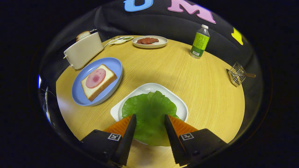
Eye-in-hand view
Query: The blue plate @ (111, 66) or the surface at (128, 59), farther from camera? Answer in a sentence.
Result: Of the blue plate @ (111, 66) and the surface at (128, 59), the one farther from the camera is the surface at (128, 59).
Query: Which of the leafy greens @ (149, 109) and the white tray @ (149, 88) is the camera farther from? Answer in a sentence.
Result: Ranking the leafy greens @ (149, 109) and the white tray @ (149, 88) by depth, the farther comes out as the white tray.
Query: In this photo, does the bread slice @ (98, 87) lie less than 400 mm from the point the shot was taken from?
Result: yes
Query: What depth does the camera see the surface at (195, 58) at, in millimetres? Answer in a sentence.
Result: The photo places the surface at (195, 58) at a depth of 296 mm.
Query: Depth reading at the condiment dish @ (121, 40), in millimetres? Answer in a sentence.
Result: The distance between the lens and the condiment dish @ (121, 40) is 406 mm.
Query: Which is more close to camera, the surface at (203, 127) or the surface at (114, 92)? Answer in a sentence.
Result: Between the surface at (203, 127) and the surface at (114, 92), the one closer to the camera is the surface at (203, 127).
